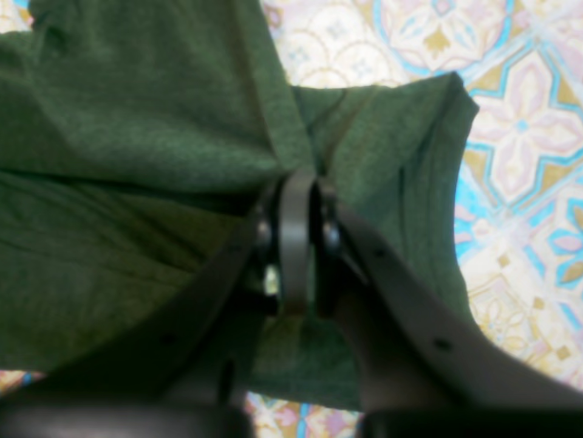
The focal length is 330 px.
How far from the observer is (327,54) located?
201 mm

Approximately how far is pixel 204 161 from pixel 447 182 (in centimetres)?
14.0

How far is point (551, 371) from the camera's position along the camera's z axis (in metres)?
0.198

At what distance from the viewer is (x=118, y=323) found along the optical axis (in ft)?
0.559

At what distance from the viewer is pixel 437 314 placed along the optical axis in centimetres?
6.2

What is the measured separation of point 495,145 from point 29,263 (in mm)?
269

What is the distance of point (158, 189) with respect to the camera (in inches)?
6.87

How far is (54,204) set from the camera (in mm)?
177

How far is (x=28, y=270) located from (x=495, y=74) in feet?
0.938

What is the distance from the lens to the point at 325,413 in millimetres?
201

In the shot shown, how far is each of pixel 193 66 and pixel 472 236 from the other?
0.610 feet

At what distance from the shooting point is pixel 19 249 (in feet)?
0.572

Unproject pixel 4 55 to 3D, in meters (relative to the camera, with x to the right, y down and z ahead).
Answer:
(-0.143, -0.081, 0.169)

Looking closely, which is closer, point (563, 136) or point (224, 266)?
point (224, 266)

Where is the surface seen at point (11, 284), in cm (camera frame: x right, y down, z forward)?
(-14.2, 3.3, 17.3)

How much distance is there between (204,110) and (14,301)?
0.137 metres

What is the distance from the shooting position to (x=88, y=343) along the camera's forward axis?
0.170 m

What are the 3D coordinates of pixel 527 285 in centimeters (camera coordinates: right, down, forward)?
(14.6, 4.1, 20.0)

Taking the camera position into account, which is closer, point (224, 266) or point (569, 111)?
point (224, 266)

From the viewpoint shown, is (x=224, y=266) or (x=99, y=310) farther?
(x=99, y=310)

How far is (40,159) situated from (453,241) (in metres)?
0.229
